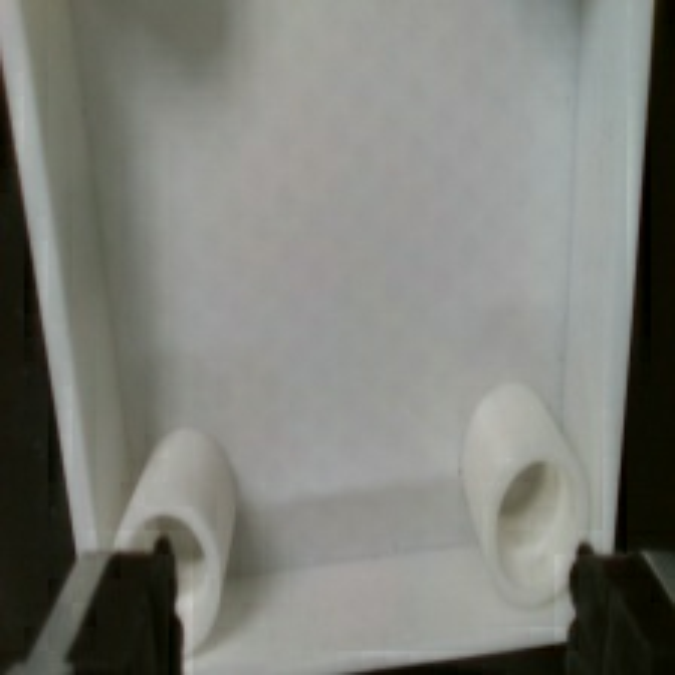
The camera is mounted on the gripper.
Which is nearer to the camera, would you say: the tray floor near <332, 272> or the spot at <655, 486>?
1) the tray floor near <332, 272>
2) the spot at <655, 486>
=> 1) the tray floor near <332, 272>
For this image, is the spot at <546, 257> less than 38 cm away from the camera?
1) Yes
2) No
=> 1) Yes
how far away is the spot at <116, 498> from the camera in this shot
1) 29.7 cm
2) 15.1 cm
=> 2) 15.1 cm
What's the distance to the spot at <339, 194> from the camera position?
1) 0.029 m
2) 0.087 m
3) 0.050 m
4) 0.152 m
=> 4) 0.152 m
